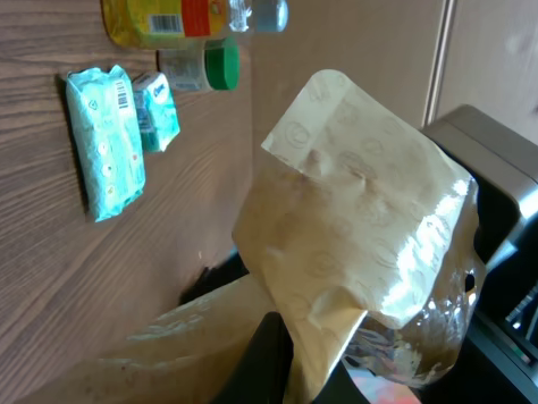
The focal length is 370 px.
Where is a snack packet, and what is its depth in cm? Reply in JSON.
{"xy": [99, 93], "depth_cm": 30.7}
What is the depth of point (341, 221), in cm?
7.5
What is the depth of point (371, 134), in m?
0.089
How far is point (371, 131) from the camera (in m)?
0.089
